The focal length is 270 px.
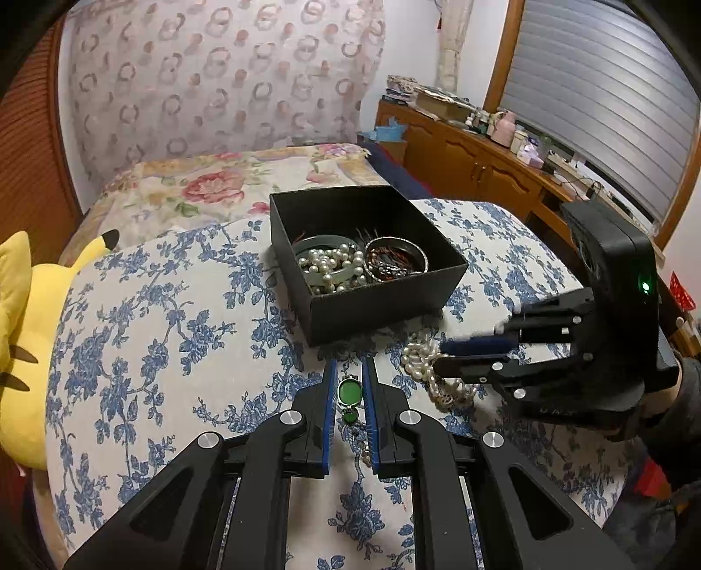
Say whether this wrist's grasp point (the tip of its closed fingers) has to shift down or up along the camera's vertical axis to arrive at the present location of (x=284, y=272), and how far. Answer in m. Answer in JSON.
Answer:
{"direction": "up", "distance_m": 0.056}

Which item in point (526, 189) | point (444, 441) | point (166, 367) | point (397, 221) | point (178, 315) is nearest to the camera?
point (444, 441)

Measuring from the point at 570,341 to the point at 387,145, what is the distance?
1.875m

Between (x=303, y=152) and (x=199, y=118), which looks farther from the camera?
(x=199, y=118)

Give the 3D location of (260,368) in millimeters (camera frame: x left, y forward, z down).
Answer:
(63, 176, 49)

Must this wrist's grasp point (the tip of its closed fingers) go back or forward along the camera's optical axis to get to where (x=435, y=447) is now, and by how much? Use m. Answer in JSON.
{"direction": "back", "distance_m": 0.066}

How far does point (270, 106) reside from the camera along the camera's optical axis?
4.985ft

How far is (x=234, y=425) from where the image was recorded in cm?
14.7

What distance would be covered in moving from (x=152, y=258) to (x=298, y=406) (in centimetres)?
24.6

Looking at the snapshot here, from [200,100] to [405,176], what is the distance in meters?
1.482

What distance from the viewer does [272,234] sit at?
9.63 inches

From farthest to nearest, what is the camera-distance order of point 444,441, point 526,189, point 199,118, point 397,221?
1. point 199,118
2. point 526,189
3. point 397,221
4. point 444,441

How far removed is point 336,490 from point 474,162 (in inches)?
65.02

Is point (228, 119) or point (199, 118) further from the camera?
point (228, 119)

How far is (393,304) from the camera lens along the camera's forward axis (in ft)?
0.631

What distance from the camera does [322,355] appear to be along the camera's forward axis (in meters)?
0.191

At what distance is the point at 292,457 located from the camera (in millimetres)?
67

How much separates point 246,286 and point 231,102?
190.9 centimetres

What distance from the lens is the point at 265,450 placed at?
64 millimetres

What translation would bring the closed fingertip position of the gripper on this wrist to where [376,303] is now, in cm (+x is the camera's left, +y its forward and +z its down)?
(-1.8, 4.9, -3.2)

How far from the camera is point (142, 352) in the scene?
0.532ft

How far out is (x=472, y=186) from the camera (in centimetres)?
137.4

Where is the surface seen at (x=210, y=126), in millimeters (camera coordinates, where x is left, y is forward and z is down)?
(980, 1422, -1207)

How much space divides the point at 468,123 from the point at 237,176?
151.3 centimetres

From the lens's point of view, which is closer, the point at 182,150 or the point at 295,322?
the point at 295,322

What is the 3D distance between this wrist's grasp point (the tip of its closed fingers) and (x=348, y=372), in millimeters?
58

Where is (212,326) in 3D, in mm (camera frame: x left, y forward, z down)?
(107, 190, 22)
